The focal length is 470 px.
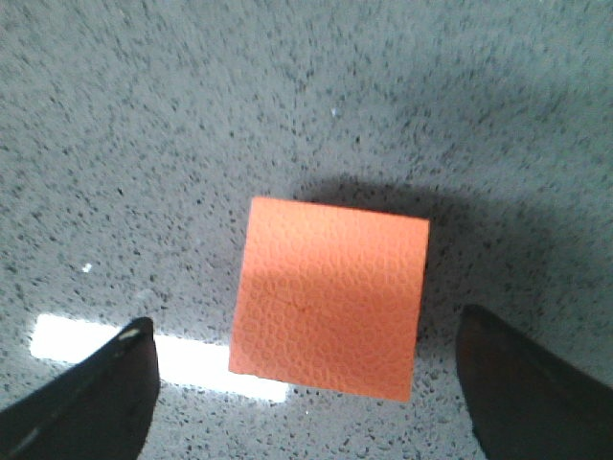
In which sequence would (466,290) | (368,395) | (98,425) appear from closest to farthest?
1. (98,425)
2. (368,395)
3. (466,290)

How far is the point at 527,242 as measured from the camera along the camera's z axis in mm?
200

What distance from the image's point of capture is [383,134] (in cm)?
20.6

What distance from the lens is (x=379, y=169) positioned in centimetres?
20.5

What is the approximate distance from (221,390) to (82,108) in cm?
13.9

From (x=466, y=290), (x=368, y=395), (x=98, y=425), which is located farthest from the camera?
(x=466, y=290)

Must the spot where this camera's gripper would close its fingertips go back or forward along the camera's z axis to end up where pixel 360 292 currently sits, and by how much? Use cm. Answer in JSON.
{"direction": "forward", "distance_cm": 2.6}

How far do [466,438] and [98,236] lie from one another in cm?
17.8

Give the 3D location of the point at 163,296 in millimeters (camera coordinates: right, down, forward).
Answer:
(-64, 33, 204)

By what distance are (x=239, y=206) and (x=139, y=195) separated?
0.148ft

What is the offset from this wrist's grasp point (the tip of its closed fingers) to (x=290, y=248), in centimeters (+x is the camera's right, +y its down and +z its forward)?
(-0.7, -2.3, 2.8)

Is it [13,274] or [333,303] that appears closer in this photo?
[333,303]

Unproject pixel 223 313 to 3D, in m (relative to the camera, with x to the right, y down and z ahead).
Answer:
(-0.037, 0.041, 0.203)

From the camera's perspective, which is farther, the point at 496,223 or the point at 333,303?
the point at 496,223

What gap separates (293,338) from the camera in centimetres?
14.2

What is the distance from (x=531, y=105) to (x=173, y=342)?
0.608 ft

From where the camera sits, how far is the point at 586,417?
68mm

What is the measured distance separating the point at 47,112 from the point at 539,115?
0.218 meters

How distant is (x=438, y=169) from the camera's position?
0.670ft

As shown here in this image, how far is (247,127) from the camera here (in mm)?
209

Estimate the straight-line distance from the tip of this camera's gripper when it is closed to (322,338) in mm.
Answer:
25

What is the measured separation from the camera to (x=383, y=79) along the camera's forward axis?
209mm

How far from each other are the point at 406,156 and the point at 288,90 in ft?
0.197

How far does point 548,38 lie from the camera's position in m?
0.208

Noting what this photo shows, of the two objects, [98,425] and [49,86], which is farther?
[49,86]

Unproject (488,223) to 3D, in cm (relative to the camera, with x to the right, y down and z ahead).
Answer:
(7.6, 0.2, 20.2)

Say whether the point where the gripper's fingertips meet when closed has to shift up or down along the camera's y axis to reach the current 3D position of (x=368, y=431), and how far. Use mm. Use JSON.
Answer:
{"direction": "down", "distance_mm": 56}
